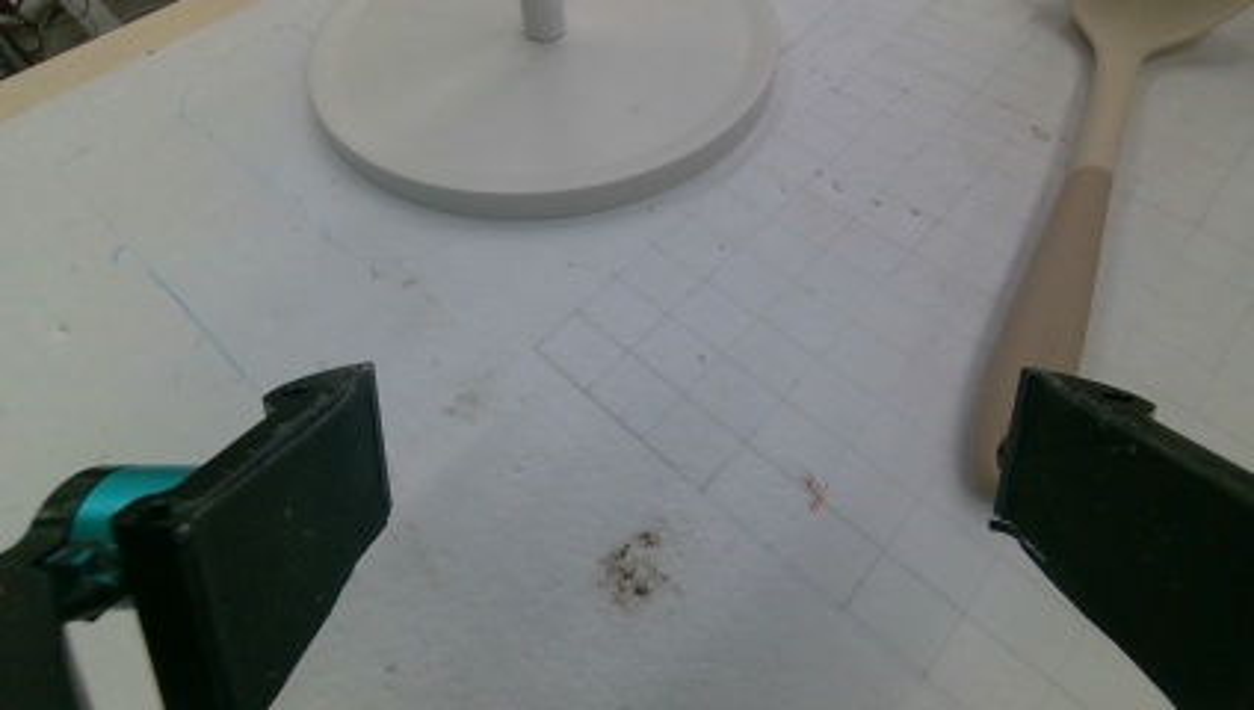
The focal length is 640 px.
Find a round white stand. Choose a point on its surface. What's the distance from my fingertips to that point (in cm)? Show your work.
Where the fingertips would meet: at (682, 397), depth ≈ 11.4 cm
Round white stand: at (510, 125), depth ≈ 26.0 cm
Forward = object depth - fingertip depth = 26.0 - 11.4 = 14.6 cm
Right of the fingertips ≈ -5.7 cm
Down from the fingertips ≈ -10.0 cm
Straight-line distance = √(forward² + right² + down²) = √(14.6² + (-5.7)² + (-10.0)²) = 18.6 cm
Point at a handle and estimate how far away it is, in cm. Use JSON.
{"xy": [1048, 318], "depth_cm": 19.9}
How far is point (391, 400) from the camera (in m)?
0.208
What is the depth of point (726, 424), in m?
0.200
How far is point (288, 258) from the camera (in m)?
0.241
